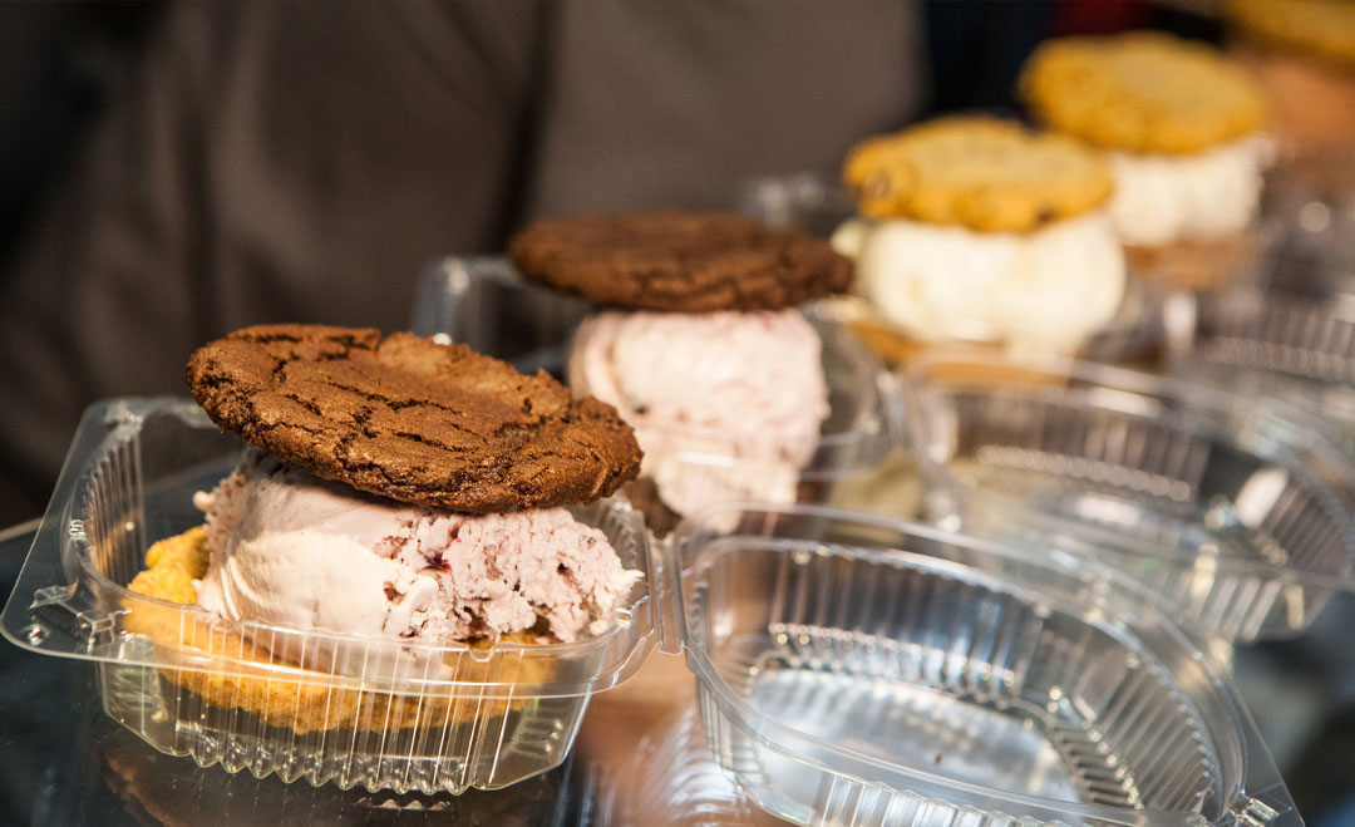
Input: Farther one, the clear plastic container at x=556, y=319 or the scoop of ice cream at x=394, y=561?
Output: clear plastic container
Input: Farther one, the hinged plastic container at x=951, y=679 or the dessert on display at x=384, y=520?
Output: hinged plastic container
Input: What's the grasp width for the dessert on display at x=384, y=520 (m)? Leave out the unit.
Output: 0.098
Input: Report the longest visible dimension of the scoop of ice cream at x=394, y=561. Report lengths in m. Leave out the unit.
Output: 0.079
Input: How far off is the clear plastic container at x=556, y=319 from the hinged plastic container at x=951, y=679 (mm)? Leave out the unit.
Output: 175
